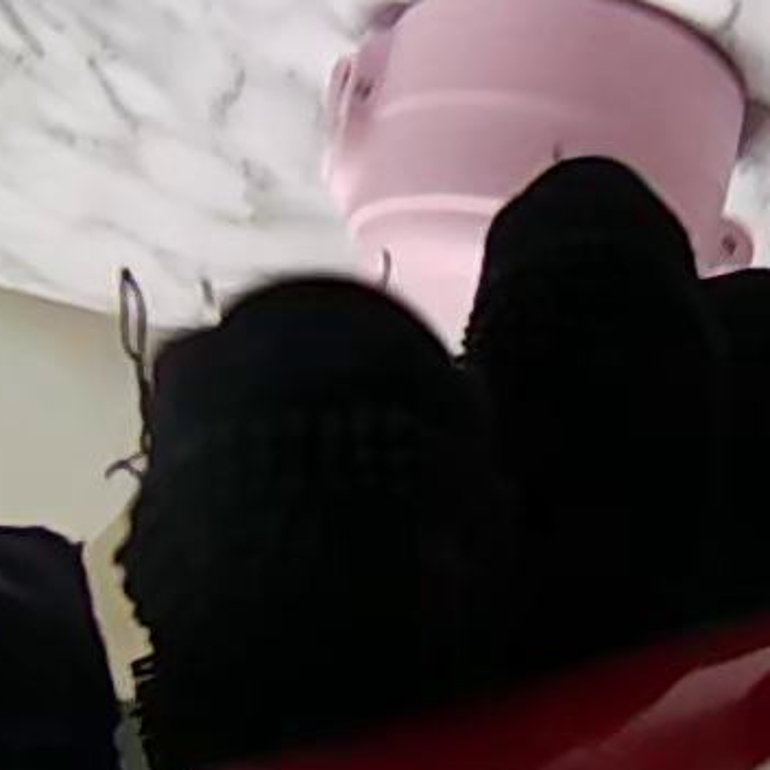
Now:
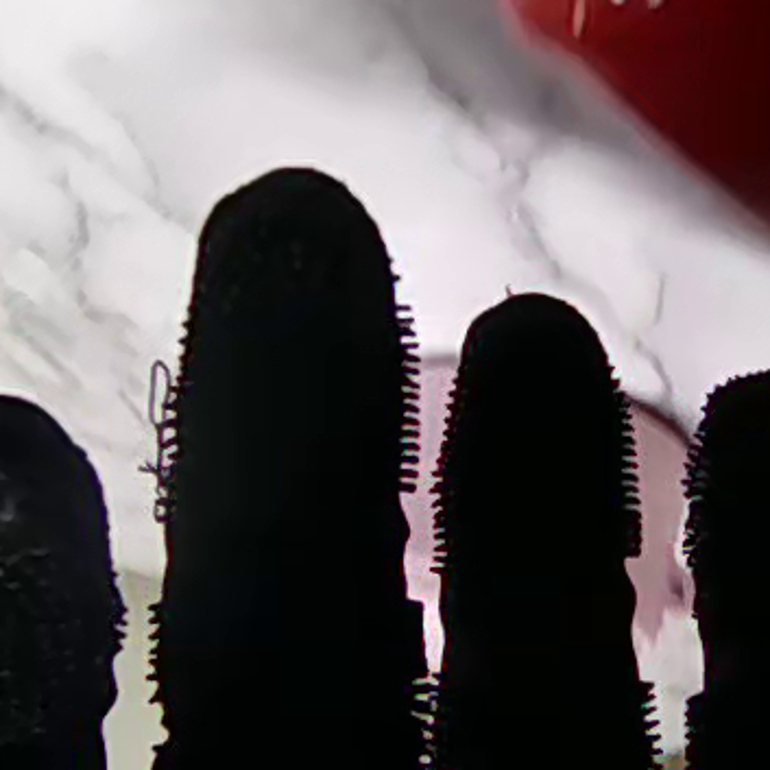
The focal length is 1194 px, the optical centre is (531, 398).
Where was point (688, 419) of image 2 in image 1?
[745, 57]
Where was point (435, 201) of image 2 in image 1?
out of view
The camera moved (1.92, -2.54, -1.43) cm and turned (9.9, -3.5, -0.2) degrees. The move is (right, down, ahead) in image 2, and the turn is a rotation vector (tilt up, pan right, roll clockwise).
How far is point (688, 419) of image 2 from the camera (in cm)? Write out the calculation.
In image 1: (745, 57)
Lens distortion: small
Corrected for the turn = (745, 57) rotated by (-9.9, 3.5, 0.2) degrees = (814, 270)
Shift in y = 270 - 419 = -149 px
Pixels from centre = 270 - 398 = -128 px
Depth = (focal length * move down - pixels from centre * move ahead) / shift = (1194 * (-2.54) - (-128) * (-1.43)) / (-149) = (-3032.76 - 183.04) / (-149) = -3215.8 / (-149) = 21.6 cm
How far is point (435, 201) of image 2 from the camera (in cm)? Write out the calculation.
In image 1: out of view, so can't triangulate
Depth: about 16.3 cm
